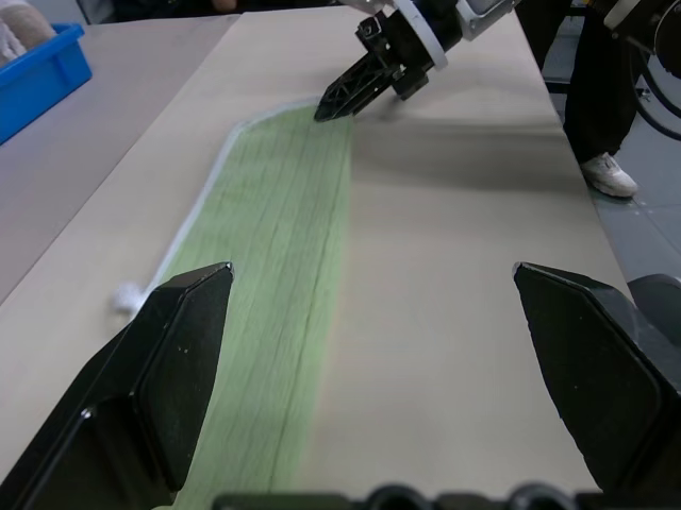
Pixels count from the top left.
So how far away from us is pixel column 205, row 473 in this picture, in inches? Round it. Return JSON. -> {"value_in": 7}
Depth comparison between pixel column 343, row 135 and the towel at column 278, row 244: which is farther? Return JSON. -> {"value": "pixel column 343, row 135"}
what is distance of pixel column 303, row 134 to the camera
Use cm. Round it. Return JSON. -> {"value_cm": 38}
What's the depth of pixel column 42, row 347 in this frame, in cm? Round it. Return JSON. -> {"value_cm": 25}
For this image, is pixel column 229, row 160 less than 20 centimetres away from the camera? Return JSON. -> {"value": false}
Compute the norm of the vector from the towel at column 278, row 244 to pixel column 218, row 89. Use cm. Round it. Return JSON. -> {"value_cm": 28}
